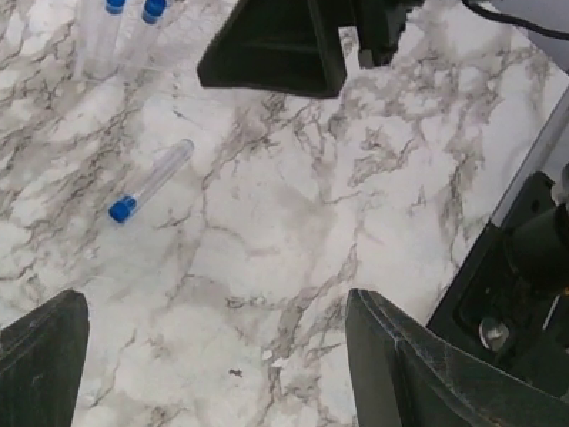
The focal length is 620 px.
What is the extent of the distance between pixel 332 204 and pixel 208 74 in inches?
8.21

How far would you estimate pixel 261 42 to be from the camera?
0.283 metres

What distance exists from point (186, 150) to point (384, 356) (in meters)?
0.358

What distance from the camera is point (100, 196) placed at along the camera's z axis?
0.411 metres

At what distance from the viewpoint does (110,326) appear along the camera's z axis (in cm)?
37.8

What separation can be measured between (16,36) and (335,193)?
26.5 cm

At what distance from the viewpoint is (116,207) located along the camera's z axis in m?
0.405

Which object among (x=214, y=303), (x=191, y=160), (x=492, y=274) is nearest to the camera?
(x=214, y=303)

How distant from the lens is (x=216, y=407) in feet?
1.264

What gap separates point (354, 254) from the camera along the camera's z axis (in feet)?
1.571

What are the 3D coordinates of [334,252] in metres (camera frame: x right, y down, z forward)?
(0.037, 0.029, 0.473)

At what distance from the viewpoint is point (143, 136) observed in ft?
1.454

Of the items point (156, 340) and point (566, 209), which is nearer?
point (156, 340)

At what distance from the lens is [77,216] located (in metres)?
0.399

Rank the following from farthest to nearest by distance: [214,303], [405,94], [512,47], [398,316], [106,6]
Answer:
[512,47], [405,94], [214,303], [106,6], [398,316]

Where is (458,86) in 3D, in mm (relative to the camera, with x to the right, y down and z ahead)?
(168, -123, 614)

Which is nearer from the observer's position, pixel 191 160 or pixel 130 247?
pixel 130 247

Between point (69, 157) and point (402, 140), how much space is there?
0.941ft

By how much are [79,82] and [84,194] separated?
9.0 centimetres

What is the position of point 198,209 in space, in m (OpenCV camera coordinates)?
(-0.062, -0.003, 0.439)

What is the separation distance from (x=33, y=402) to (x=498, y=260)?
47.9cm

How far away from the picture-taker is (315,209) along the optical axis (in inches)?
18.94

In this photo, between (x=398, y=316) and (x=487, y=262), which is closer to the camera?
(x=398, y=316)
